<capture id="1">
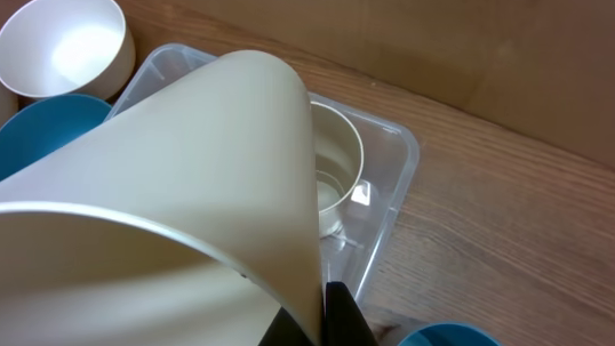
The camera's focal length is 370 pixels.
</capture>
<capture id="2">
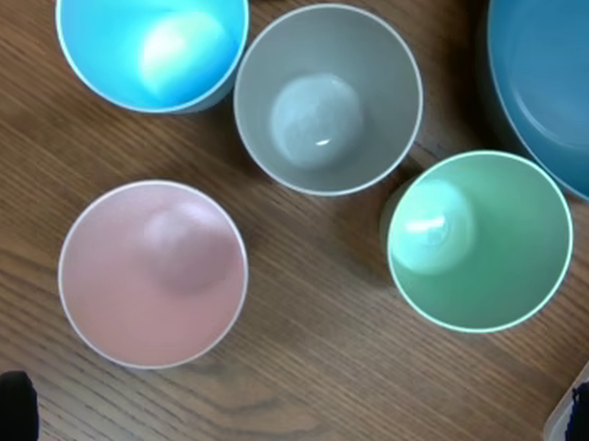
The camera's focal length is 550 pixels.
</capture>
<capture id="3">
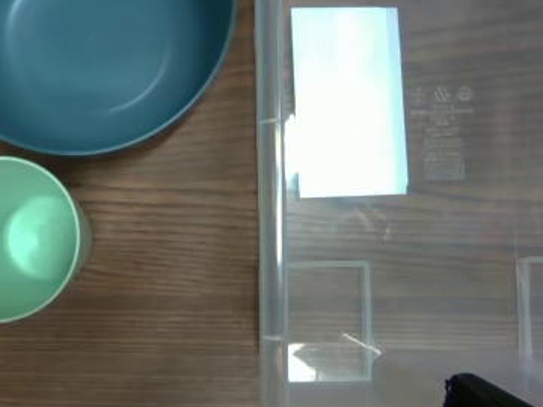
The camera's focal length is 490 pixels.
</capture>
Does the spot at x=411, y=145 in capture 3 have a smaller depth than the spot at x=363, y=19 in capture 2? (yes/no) No.
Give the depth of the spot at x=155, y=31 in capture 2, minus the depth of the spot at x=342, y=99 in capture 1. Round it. -0.19 m.
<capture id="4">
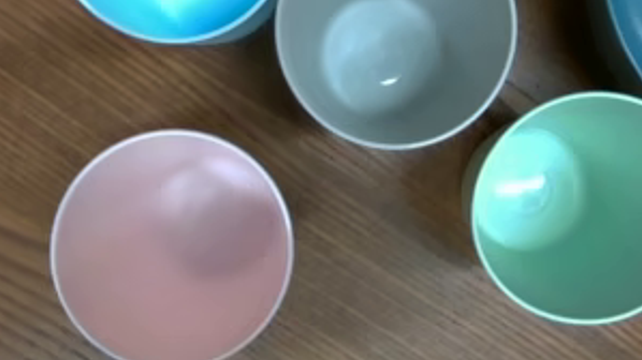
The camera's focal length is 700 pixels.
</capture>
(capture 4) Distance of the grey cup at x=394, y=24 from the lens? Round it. ~0.30 m.
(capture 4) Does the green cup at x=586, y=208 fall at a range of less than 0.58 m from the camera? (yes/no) Yes.
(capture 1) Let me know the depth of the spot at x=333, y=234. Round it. ~0.42 m.
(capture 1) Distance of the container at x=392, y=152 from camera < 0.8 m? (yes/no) Yes.
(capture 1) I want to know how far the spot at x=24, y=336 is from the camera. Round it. ~0.11 m.
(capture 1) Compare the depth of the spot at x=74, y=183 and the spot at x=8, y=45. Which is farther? The spot at x=8, y=45.
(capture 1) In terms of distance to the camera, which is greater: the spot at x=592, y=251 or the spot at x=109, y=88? The spot at x=109, y=88.
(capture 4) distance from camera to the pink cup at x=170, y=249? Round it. ~0.30 m.
